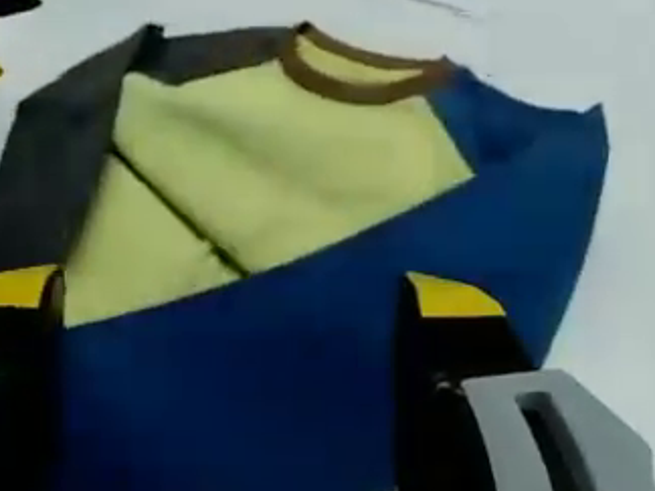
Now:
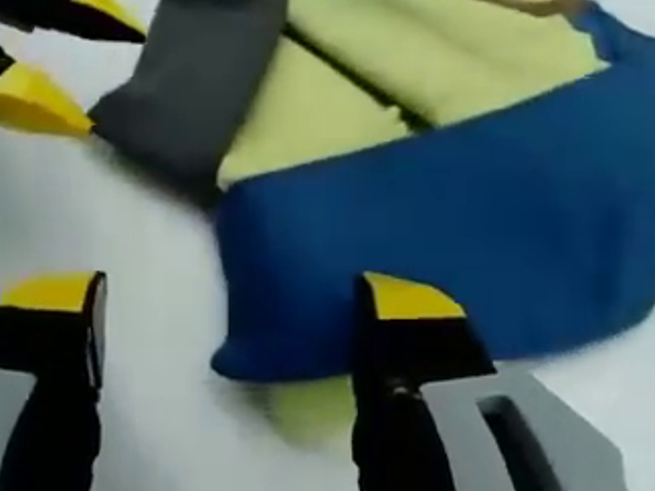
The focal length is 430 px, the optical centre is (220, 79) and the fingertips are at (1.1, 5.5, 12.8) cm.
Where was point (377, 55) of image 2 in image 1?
[199, 183]
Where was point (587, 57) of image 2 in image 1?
[444, 160]
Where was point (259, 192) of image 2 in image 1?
[78, 346]
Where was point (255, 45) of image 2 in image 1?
[83, 173]
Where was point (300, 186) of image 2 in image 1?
[109, 344]
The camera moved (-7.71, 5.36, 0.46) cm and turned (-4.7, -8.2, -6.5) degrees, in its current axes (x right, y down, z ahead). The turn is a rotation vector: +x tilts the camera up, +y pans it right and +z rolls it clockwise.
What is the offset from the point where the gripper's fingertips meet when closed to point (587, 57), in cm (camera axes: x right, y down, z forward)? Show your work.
Match in image 1: (444, 160)
Lens distortion: too large to triangulate
Estimated depth ≈ 15.9 cm
Right of the camera ≈ 18.6 cm
Down from the camera ≈ -1.1 cm
Offset = (right, down, depth) − fingertips = (18.6, -1.1, 15.9) − (1.1, 5.5, 12.8) = (17.5, -6.6, 3.1) cm
Between the fingers? no
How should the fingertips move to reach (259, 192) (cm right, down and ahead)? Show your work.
Match in image 1: (78, 346)
Lens distortion: too large to triangulate
Estimated depth ≈ 17.1 cm
Right of the camera = (x − centre x) × depth ÷ focal length = (259 − 220) × 17.1 ÷ 430 = 1.6 cm
Down from the camera = (y − centre y) × depth ÷ focal length = (192 − 79) × 17.1 ÷ 430 = 4.5 cm
Offset = (right, down, depth) − fingertips = (1.6, 4.5, 17.1) − (1.1, 5.5, 12.8) = (0.5, -1.0, 4.3) cm
Between the fingers? no
